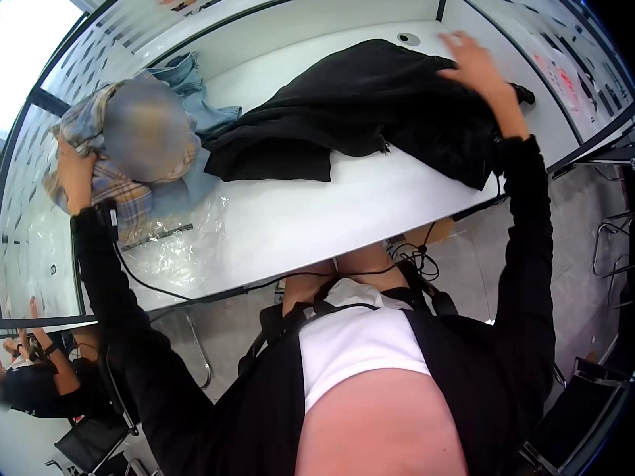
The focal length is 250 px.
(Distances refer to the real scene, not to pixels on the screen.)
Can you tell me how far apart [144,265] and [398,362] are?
48.8cm

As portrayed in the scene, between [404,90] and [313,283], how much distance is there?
1.508 ft

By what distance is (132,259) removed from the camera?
1.332 ft

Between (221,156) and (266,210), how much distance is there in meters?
0.12

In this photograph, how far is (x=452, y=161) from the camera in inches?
13.70

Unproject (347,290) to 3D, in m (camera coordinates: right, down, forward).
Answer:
(0.063, 0.107, 0.492)

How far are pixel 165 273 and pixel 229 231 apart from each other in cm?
16.4

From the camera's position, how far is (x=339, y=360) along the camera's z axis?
0.21 metres

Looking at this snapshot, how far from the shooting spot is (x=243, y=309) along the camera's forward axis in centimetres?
123.9

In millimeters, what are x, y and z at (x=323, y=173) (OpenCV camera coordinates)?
(10, -104, 385)

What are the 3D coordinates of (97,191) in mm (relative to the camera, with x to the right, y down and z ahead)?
(-349, -76, 266)

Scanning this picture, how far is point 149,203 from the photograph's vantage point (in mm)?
360

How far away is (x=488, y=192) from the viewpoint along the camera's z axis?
35.5 centimetres

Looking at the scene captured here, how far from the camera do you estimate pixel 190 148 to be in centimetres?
31.9

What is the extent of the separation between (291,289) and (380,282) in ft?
0.71

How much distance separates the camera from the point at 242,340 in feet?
3.38

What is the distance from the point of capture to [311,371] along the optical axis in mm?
209

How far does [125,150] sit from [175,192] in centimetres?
12.6
